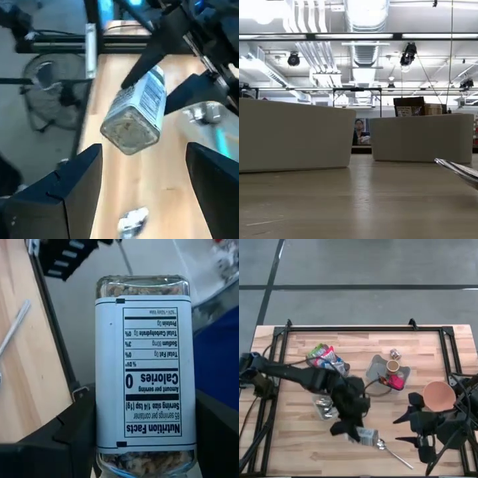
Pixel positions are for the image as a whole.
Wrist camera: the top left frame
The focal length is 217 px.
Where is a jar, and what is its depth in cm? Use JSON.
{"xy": [133, 113], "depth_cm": 18.3}
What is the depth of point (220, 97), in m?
0.216
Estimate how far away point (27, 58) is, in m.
1.956
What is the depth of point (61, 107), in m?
1.351
